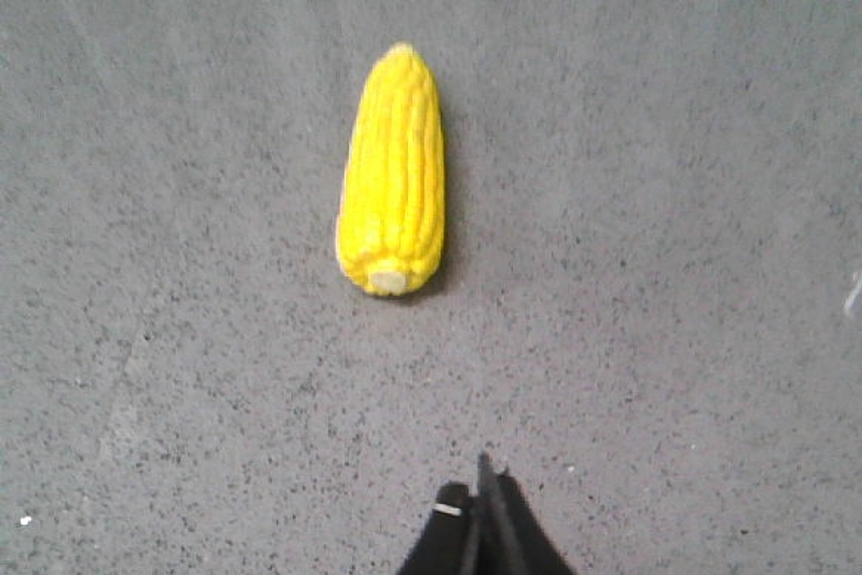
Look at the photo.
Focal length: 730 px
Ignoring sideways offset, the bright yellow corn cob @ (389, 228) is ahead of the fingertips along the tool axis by 9 in.
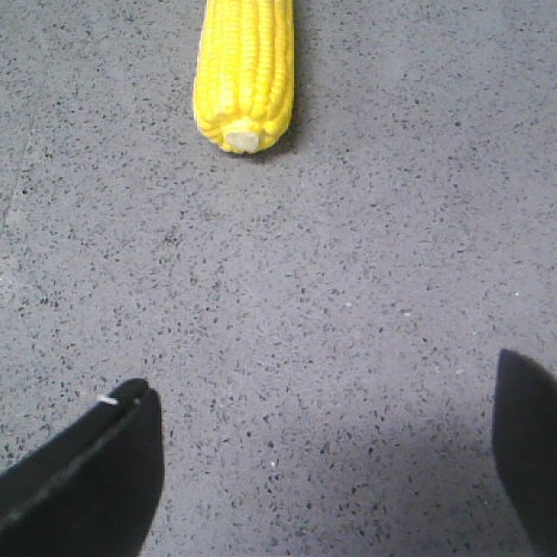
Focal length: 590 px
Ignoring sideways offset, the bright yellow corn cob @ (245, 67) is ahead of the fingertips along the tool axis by 8 in.
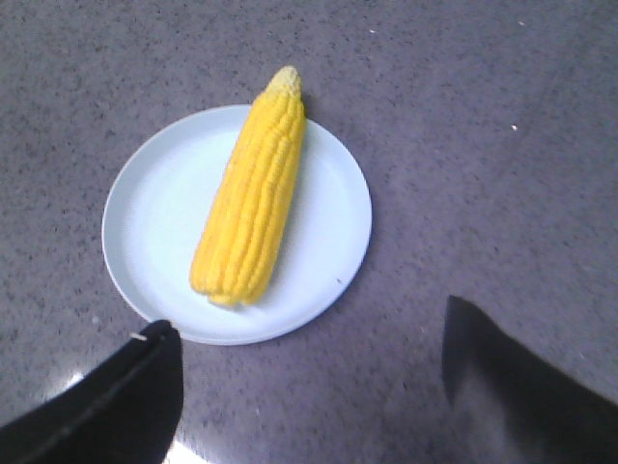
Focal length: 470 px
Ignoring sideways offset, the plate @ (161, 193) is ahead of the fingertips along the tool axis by 9 in.
